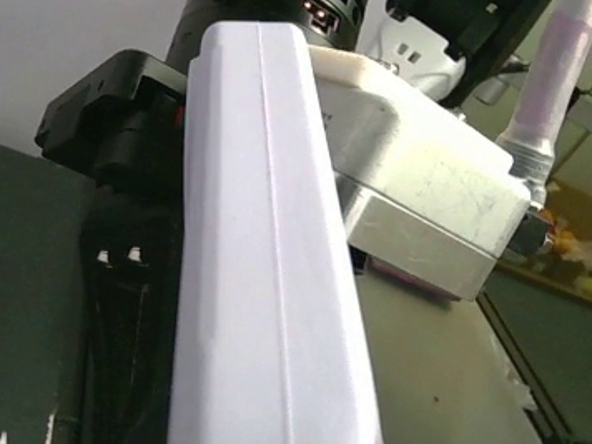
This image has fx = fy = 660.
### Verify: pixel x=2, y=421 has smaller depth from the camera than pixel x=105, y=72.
no

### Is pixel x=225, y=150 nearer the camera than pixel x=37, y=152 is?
yes

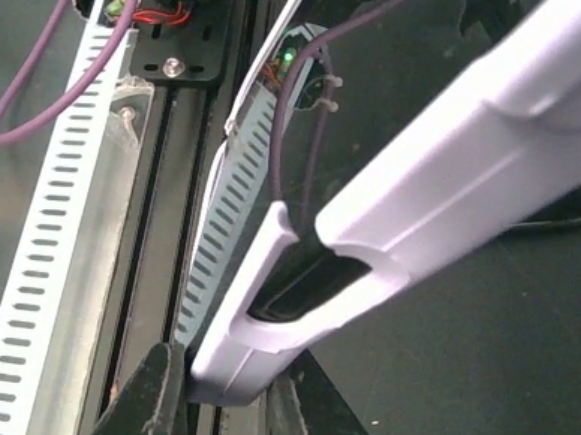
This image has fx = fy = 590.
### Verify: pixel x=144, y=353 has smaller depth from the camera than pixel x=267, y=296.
no

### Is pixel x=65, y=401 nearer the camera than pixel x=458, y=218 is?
no

